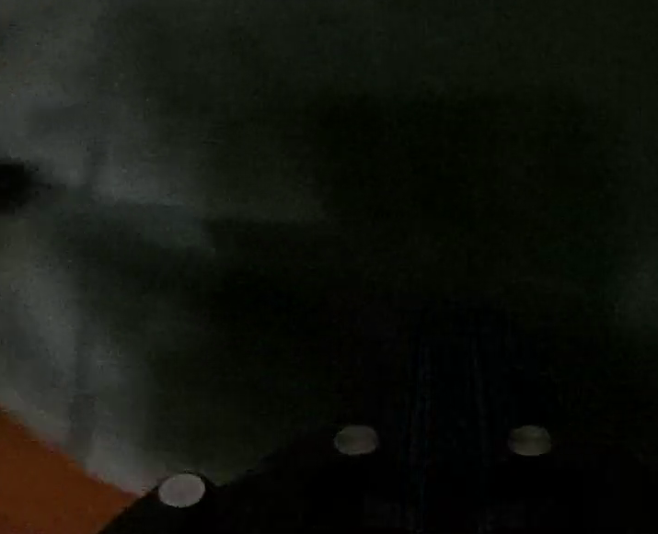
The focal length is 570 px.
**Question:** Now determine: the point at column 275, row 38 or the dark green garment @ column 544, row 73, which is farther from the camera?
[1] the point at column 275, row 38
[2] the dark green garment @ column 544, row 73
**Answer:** [1]

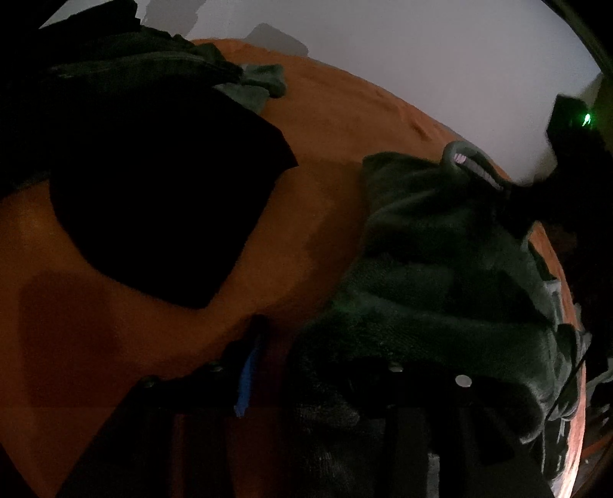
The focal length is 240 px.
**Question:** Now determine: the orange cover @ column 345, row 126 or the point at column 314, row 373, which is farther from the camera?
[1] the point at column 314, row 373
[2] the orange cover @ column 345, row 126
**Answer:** [2]

